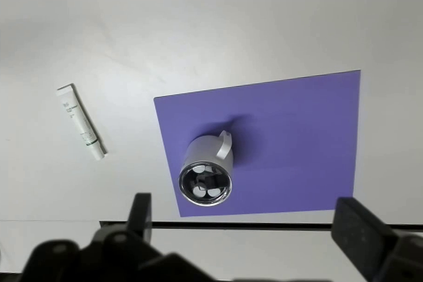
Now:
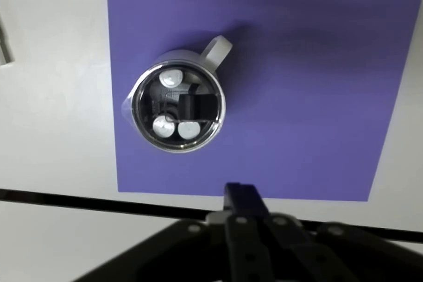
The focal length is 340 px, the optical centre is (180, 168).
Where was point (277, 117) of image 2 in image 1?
[275, 164]
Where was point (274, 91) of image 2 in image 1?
[269, 149]
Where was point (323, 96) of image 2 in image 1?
[304, 148]
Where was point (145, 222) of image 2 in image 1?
[200, 233]
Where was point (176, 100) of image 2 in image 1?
[203, 179]
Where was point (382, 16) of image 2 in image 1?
[333, 98]
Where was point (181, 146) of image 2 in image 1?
[211, 201]
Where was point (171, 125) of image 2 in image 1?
[203, 191]
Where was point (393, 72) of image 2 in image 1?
[350, 128]
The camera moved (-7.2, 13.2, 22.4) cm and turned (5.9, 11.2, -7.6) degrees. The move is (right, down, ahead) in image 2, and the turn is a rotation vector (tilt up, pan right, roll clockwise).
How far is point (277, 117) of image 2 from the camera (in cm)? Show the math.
In image 1: (275, 164)
Lens distortion: small
Corrected for the turn = (275, 164) rotated by (-5.9, -11.2, 7.6) degrees = (204, 207)
Parallax in y = 207 - 117 = 90 px
Pixels from centre = 207 - 168 = 39 px
Depth = (focal length × move down - pixels from centre × move ahead) / parallax = (340 × 13.2 - 39 × 22.4) / 90 = (4488 - 873.6) / 90 = 3614.4 / 90 = 40.2 cm
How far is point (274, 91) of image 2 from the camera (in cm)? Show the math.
In image 1: (269, 149)
Lens distortion: small
Corrected for the turn = (269, 149) rotated by (-5.9, -11.2, 7.6) degrees = (200, 191)
Parallax in y = 191 - 91 = 100 px
Pixels from centre = 191 - 168 = 23 px
Depth = (focal length × move down - pixels from centre × move ahead) / parallax = (340 × 13.2 - 23 × 22.4) / 100 = (4488 - 515.2) / 100 = 3972.8 / 100 = 39.7 cm
